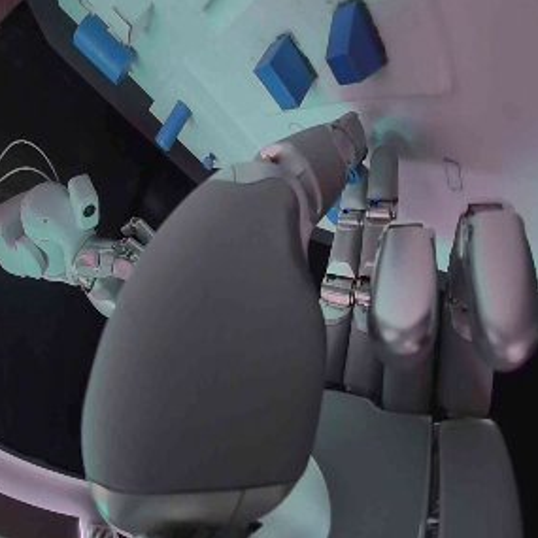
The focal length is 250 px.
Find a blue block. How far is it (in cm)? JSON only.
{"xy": [355, 50], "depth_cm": 7.0}
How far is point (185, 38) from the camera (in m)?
0.142
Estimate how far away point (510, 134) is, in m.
0.073
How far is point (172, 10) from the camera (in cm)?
12.3
